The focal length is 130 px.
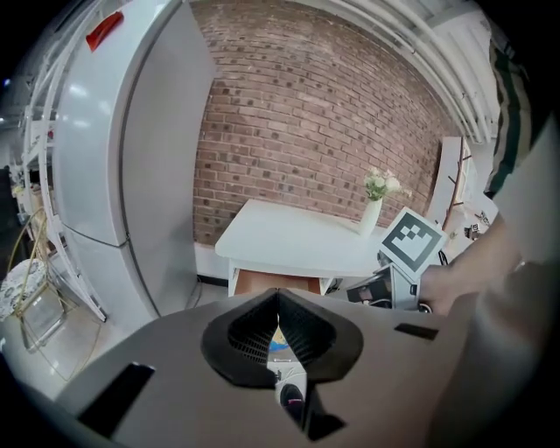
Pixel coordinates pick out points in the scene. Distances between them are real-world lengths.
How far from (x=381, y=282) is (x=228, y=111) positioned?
0.948m

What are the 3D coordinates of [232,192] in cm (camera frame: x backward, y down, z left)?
(-77.3, -19.8, 28.9)

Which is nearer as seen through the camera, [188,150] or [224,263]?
[188,150]

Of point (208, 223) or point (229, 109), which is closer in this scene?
point (229, 109)

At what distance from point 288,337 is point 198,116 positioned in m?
0.889

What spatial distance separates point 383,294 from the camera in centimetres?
12.0

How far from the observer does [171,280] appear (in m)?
0.566

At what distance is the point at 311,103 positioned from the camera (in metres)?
0.618

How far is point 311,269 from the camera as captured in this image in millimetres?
332

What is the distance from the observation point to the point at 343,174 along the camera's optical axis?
80.2cm

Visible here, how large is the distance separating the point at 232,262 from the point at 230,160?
0.618 meters

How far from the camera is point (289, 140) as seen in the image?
69.2 centimetres

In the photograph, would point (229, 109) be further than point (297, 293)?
Yes

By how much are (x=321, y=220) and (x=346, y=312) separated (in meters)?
0.690

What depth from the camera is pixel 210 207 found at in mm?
793

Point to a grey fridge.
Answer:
(132, 158)

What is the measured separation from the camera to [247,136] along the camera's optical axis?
0.661 m

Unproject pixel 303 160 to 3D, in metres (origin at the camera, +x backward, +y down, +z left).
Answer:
(-0.746, -0.386, -0.144)
